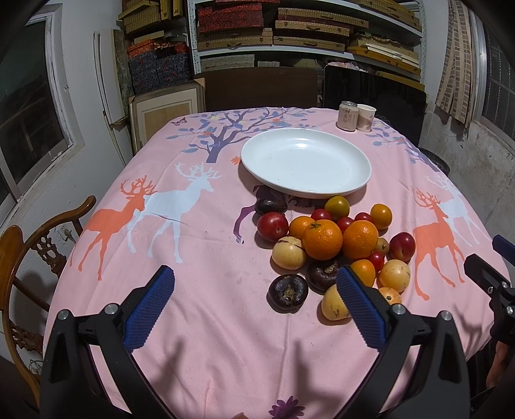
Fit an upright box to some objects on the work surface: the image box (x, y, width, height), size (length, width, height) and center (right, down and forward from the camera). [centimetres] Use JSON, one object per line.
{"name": "pale yellow fruit", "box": [272, 236, 35, 34], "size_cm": [3.8, 3.1, 2.7], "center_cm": [3.7, 5.3, 22.2]}

